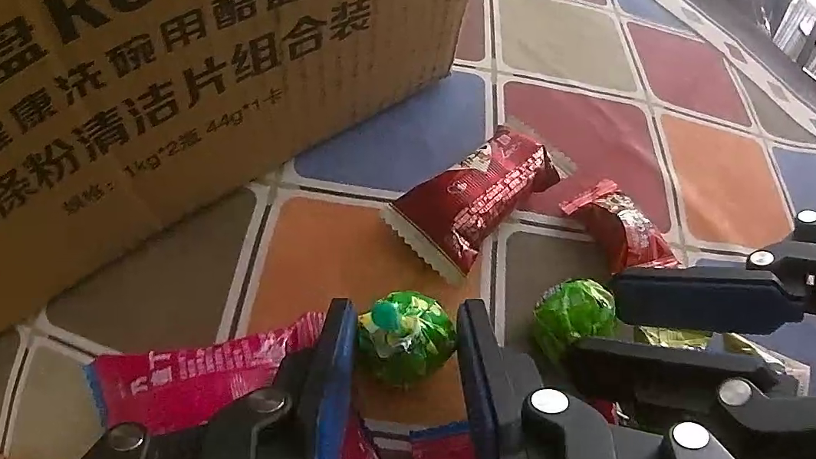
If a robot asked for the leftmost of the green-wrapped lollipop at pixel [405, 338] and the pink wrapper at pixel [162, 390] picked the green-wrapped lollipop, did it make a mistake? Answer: Yes.
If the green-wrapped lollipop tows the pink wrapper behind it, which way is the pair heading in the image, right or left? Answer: Right.
